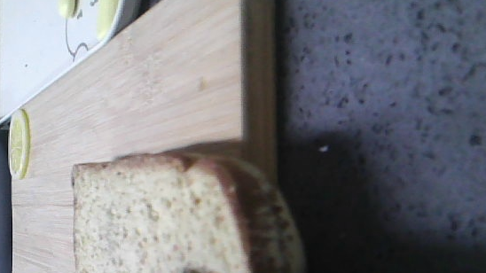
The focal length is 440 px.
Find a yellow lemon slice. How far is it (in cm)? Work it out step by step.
Location: (20, 140)
Edge pixels: (19, 110), (19, 178)
Size in the image = 178 - 110 = 68 px
True size: about 5.6 cm
Depth = focal length * true size / size in the image = 440 * 5.6 / 68 = 36.2 cm
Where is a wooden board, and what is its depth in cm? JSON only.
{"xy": [184, 78], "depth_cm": 17.4}
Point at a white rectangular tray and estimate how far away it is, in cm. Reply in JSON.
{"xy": [34, 44], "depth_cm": 39.6}
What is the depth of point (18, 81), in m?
0.441
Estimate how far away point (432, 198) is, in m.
0.112
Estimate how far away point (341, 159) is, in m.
0.134
